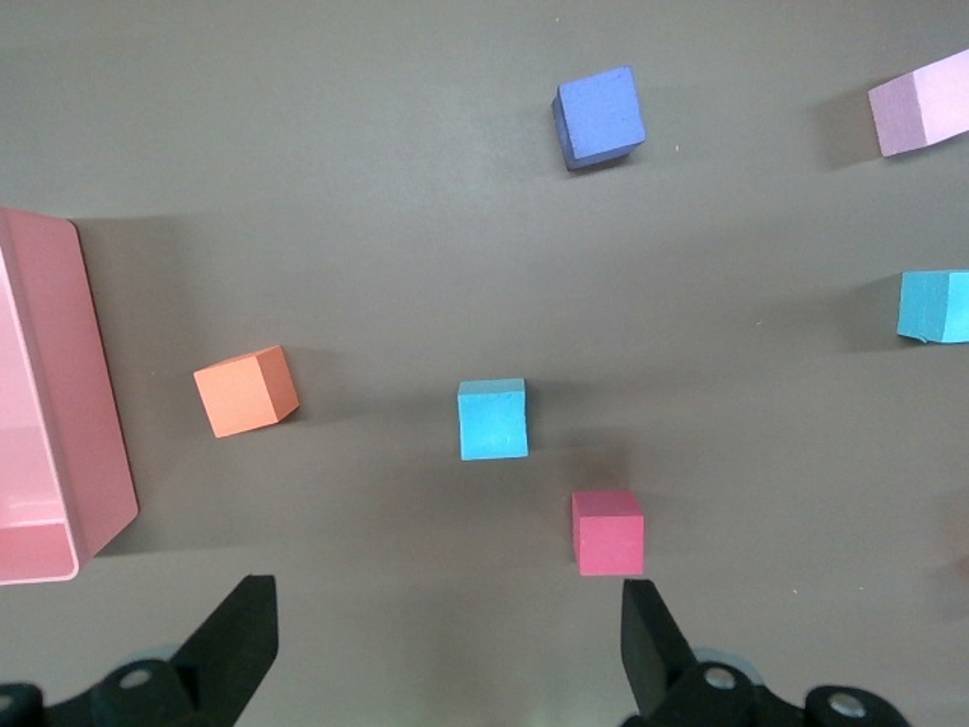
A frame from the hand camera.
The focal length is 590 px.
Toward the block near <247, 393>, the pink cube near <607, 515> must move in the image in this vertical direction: up.
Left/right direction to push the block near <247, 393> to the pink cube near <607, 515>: right.
